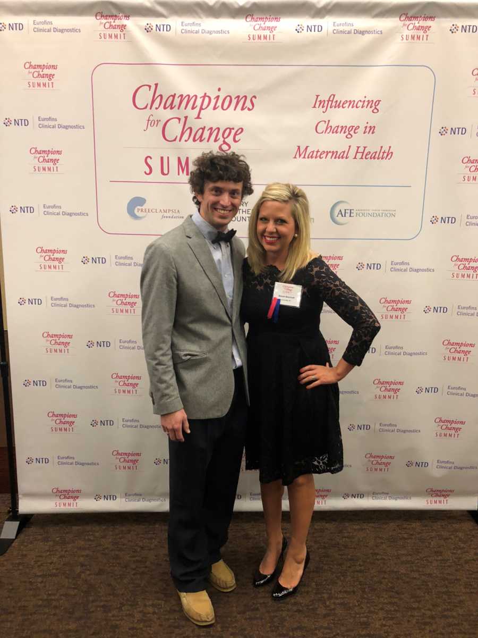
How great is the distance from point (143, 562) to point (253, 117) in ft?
7.14

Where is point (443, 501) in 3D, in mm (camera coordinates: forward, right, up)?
(2557, 1131, -1005)

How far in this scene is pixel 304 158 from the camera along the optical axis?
7.33 feet

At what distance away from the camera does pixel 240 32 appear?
6.94ft

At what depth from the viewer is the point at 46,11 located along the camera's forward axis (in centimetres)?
211

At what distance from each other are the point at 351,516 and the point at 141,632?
130cm

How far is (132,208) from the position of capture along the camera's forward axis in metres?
2.26

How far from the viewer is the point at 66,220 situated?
2264 millimetres

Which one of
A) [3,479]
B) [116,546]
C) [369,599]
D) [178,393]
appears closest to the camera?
[178,393]

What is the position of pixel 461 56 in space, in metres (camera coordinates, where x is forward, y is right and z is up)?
(2.16, 1.04, 1.23)

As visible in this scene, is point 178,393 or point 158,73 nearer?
point 178,393

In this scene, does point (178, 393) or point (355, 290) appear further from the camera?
point (355, 290)

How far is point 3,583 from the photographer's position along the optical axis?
6.73ft

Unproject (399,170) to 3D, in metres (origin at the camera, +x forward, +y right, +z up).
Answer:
(2.24, 0.78, 0.72)

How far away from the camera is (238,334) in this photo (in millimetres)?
1787

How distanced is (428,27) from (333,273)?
1.33 metres

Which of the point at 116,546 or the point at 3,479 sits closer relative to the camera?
the point at 116,546

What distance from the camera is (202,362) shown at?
169 centimetres

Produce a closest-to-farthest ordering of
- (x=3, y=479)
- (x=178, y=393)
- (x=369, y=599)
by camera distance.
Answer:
1. (x=178, y=393)
2. (x=369, y=599)
3. (x=3, y=479)

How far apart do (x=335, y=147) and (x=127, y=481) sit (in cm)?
204

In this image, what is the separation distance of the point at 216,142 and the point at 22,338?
4.56 ft

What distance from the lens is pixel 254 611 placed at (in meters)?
1.91

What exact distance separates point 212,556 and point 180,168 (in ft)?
5.88
